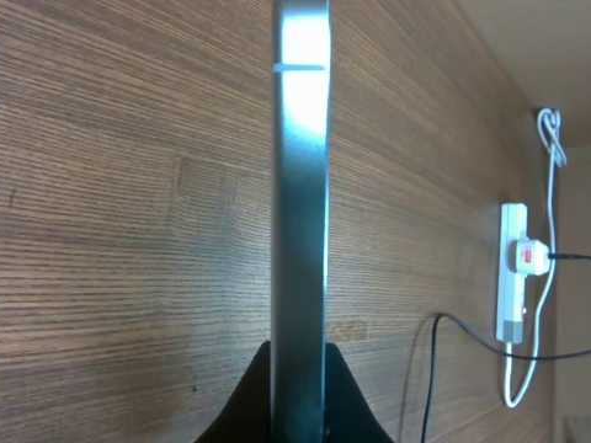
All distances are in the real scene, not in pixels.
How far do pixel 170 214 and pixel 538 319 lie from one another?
2.581 ft

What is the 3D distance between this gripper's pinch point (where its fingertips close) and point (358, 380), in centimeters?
24.9

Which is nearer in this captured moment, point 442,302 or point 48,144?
point 48,144

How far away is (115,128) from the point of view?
0.604 feet

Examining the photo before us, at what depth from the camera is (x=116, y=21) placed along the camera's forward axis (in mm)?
186

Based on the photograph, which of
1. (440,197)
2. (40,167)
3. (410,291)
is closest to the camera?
(40,167)

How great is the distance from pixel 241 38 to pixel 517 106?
602mm

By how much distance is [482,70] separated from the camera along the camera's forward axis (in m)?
0.54

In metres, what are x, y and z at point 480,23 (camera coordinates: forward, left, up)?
(0.520, -0.245, 0.261)

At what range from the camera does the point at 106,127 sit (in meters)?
0.18

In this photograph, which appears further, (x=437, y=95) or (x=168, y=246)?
(x=437, y=95)

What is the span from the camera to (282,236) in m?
0.06

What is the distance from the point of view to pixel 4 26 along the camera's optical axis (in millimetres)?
155

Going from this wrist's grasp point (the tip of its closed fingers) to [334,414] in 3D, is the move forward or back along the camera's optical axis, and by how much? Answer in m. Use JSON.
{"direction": "back", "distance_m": 0.033}

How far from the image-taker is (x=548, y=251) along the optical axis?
1.823ft

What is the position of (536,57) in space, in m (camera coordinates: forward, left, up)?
(0.584, -0.359, 0.245)

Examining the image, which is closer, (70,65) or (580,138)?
(70,65)

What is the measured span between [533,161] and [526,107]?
0.338 feet

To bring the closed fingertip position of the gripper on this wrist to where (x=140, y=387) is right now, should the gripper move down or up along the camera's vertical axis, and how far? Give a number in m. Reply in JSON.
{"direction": "down", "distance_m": 0.045}

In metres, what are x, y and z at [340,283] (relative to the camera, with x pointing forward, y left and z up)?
(0.304, -0.034, -0.047)

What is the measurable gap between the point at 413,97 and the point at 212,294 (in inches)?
11.36

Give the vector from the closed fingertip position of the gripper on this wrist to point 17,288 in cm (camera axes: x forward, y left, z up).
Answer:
(6.1, 10.9, 0.8)

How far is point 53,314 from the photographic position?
0.541 ft

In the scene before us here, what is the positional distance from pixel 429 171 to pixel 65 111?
1.126 ft

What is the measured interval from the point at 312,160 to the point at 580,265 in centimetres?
103.6

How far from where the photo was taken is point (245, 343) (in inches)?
9.32

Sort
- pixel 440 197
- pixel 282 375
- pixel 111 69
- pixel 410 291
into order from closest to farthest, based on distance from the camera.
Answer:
pixel 282 375 → pixel 111 69 → pixel 410 291 → pixel 440 197
